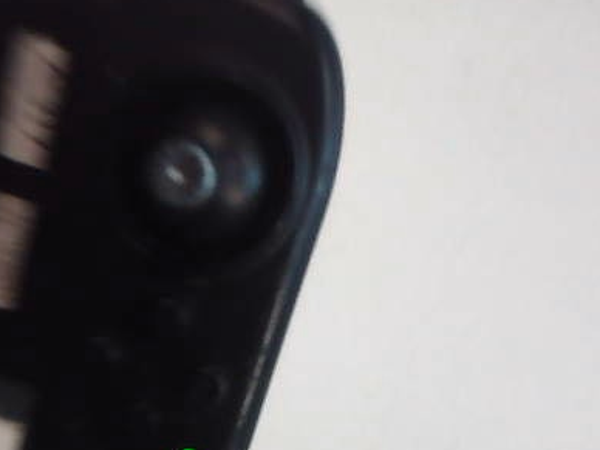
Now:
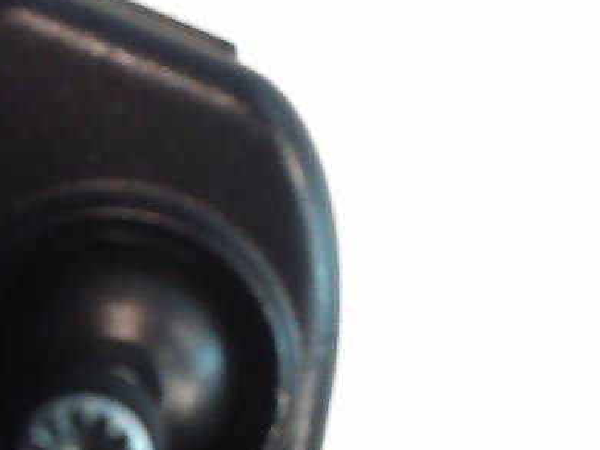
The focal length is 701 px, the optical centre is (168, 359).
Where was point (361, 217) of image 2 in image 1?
[429, 106]
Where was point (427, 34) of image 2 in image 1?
out of view
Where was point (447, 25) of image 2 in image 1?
out of view
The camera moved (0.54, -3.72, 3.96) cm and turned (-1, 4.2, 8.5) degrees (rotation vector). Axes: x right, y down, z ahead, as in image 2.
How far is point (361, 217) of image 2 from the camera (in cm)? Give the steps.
Match in image 1: (429, 106)
Lens distortion: small
Without the rotation = (429, 106) rotated by (1, -4.2, -8.5) degrees = (334, 66)
Parallax in y = 66 − 217 = -151 px
Pixels from centre = 66 − 359 = -293 px
Depth = (focal length × move down − pixels from centre × move ahead) ÷ parallax = (701 × (-3.72) − (-293) × 3.96) ÷ (-151) = (-2607.72 − (-1160.28)) ÷ (-151) = -1447.44 ÷ (-151) = 9.6 cm
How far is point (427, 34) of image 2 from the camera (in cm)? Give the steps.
Match in image 1: out of view, so can't triangulate
Depth ≈ 9.0 cm
